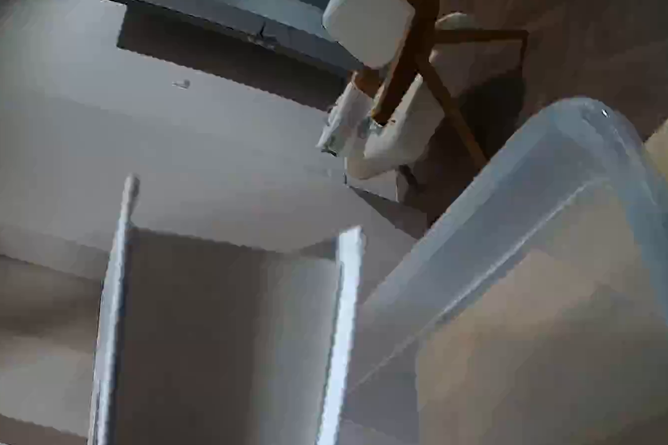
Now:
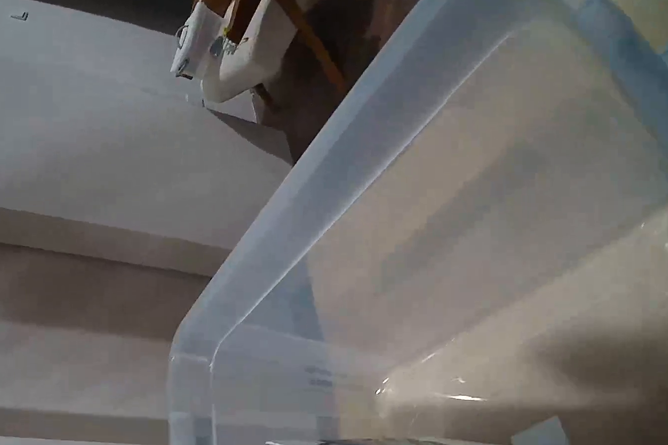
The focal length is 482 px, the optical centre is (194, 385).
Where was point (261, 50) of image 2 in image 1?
[407, 134]
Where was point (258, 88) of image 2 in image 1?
[403, 169]
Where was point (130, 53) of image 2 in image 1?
[281, 126]
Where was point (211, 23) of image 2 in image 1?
[360, 103]
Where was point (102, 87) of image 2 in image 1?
[249, 158]
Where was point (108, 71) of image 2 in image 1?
[258, 143]
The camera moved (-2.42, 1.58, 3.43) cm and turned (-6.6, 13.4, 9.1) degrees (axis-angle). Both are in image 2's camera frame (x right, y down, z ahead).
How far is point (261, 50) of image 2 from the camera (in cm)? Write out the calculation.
Match in image 1: (407, 134)
Lens distortion: too large to triangulate
Depth by eye ≈ 176.4 cm
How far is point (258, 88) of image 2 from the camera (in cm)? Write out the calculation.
Match in image 1: (403, 169)
Lens distortion: too large to triangulate
Depth by eye ≈ 250.3 cm
